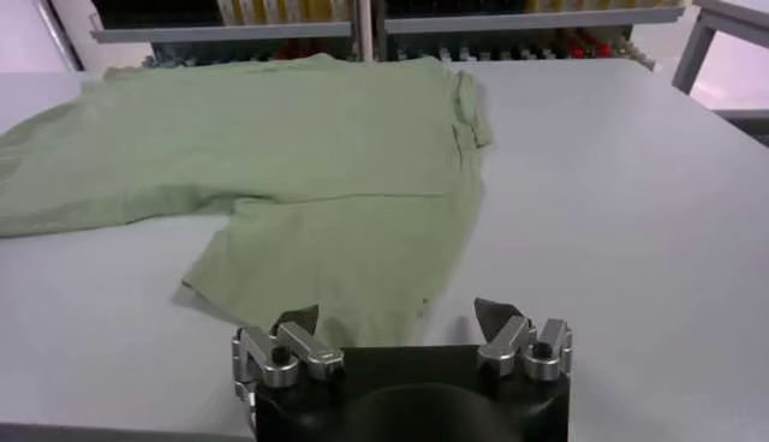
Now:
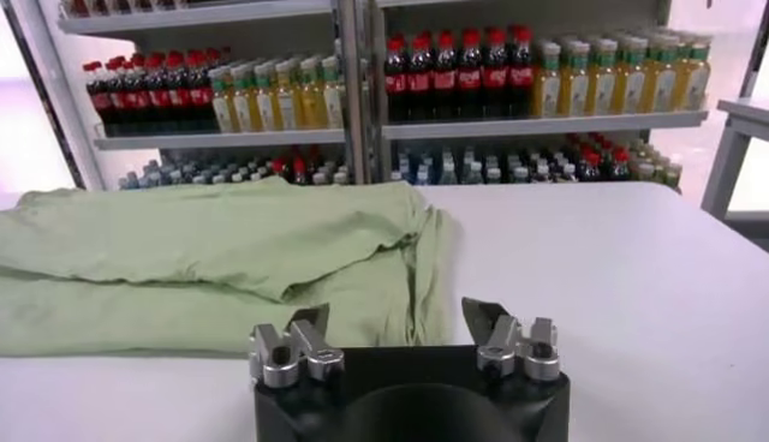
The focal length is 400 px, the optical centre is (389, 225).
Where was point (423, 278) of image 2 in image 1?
[466, 112]
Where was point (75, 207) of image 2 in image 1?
[154, 80]
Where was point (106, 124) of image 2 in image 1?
[102, 14]
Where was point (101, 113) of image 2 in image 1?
[96, 2]
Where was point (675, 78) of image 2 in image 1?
out of view
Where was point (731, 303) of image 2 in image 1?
[661, 125]
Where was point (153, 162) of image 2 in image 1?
[149, 58]
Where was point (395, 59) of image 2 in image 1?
out of view
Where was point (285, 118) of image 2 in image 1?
[289, 10]
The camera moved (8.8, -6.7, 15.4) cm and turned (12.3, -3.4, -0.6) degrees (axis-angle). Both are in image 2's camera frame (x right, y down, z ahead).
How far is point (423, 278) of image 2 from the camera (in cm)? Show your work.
In image 1: (466, 112)
Lens distortion: small
With the camera's turn undone = (466, 112) rotated by (-12.3, 3.4, 0.6) degrees = (488, 201)
Shift in y = 201 − 278 = -77 px
Pixels from centre = 201 − 225 = -24 px
Depth = (focal length × move down − pixels from centre × move ahead) ÷ shift = (400 × (-6.7) − (-24) × 15.4) ÷ (-77) = (-2680 − (-369.6)) ÷ (-77) = -2310.4 ÷ (-77) = 30.0 cm
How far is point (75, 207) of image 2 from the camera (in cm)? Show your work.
In image 1: (154, 80)
Lens distortion: small
With the camera's turn undone = (154, 80) rotated by (-12.3, 3.4, 0.6) degrees = (197, 172)
Shift in x = 197 − 75 = 122 px
Pixels from centre = 197 − 389 = -192 px
Depth = (focal length × move right − pixels from centre × move ahead) ÷ shift = (400 × 8.8 − (-192) × 15.4) ÷ 122 = (3520 − (-2956.8)) ÷ 122 = 6476.8 ÷ 122 = 53.1 cm
